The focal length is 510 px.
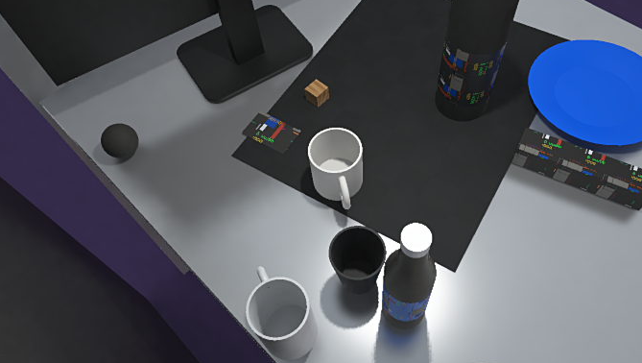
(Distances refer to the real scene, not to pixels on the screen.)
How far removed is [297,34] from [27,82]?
0.477 metres

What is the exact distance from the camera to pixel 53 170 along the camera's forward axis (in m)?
1.936

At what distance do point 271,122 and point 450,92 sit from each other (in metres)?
0.301

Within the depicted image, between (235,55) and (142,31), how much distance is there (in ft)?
0.540

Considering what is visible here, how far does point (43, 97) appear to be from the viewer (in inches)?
37.04

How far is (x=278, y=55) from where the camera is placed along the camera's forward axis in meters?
0.940

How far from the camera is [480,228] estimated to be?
2.443ft

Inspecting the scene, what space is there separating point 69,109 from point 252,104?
0.328 metres

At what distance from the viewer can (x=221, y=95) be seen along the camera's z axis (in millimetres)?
901

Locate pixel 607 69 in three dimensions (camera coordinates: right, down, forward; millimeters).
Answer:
(500, -195, 866)

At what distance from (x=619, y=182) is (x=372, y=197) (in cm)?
35.6

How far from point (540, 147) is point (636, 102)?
0.222 meters

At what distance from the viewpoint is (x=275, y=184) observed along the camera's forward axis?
0.811 meters

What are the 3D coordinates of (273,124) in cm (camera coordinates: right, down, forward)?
(-7.9, -9.7, 86.8)

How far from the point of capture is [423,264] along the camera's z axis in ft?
1.731

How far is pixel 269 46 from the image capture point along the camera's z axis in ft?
3.127

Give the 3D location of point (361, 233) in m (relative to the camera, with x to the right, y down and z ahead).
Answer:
(0.053, 0.069, 0.675)

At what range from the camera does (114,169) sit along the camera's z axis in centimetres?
85.1
